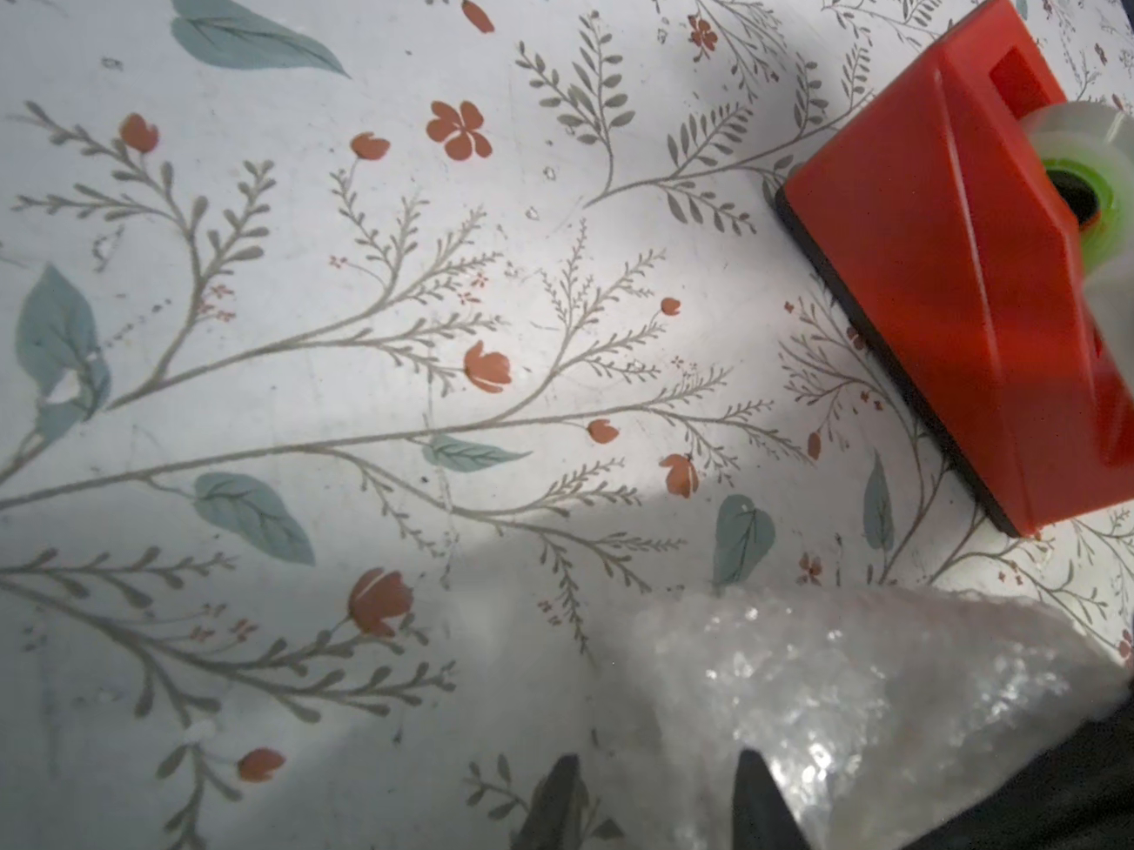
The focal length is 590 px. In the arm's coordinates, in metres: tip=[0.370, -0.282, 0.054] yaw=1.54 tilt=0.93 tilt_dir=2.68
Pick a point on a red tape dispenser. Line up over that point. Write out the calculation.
Red tape dispenser: pixel (947, 244)
Going straight down, the gripper lands at: (568, 757)
Gap right in the image ≈ 0.094 m
Gap up in the image ≈ 0.128 m
Image right, in the arm's axes = (cos(yaw), sin(yaw)) = (cos(1.54), sin(1.54)) = (0.031, 1.000)
Image up, in the arm's axes = (-sin(yaw), cos(yaw)) = (-1.000, 0.031)
Move = gap right × image right + gap up × image up = 0.094 × (0.031, 1.000) + 0.128 × (-1.000, 0.031) = (-0.125, 0.098) m
Target = tip + move = (0.370, -0.282) + (-0.125, 0.098) = (0.245, -0.184) m
Length of the move = √((-0.125)² + 0.098²) = 0.159 m
Lined up to begin with (within 0.02 m)? 0.159 ≥ 0.02, so no
